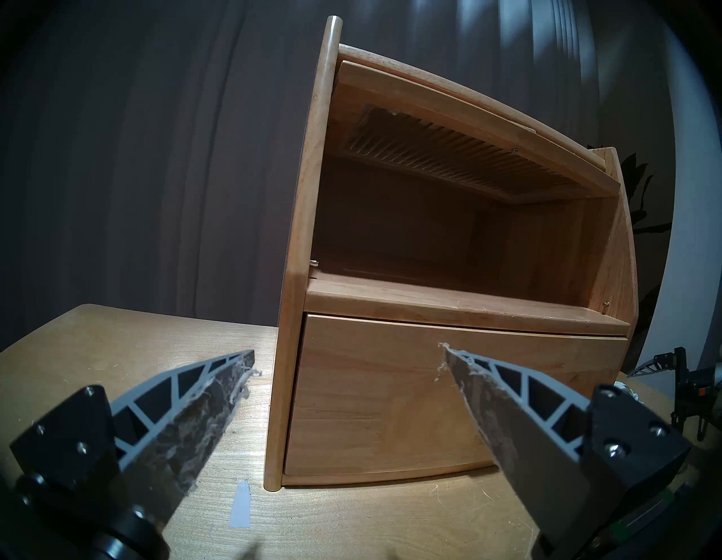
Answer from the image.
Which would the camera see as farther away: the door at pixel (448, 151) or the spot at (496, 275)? The spot at (496, 275)
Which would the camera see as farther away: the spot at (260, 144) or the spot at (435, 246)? The spot at (260, 144)
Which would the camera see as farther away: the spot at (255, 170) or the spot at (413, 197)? The spot at (255, 170)
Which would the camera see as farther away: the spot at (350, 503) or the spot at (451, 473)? The spot at (451, 473)
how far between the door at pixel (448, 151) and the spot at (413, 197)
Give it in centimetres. 23.5 centimetres
